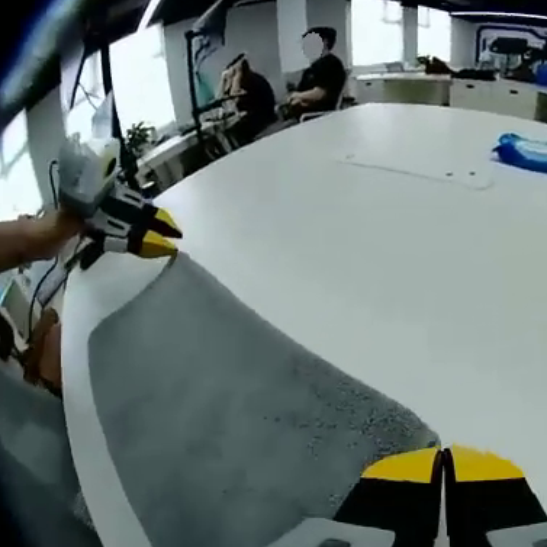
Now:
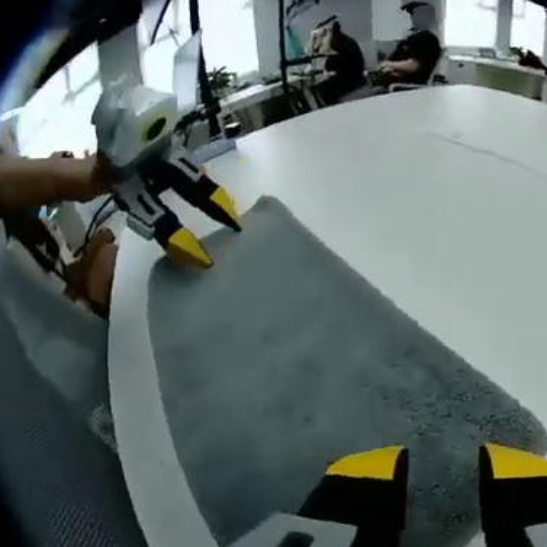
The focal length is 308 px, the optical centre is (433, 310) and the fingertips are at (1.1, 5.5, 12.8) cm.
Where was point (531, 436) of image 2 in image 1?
[409, 432]
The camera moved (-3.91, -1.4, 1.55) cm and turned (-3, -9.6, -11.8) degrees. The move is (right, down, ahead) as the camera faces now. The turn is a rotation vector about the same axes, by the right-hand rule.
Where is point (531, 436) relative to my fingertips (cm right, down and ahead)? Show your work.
Match in image 1: (409, 432)
Lens distortion: too large to triangulate
Depth by eye ≈ 15.6 cm
Right of the camera ≈ 5.5 cm
Down from the camera ≈ 7.0 cm
Offset = (right, down, depth) - fingertips = (5.5, 7.0, 15.6) - (1.1, 5.5, 12.8) = (4.4, 1.5, 2.8) cm
Is that point where the fingertips would close? no
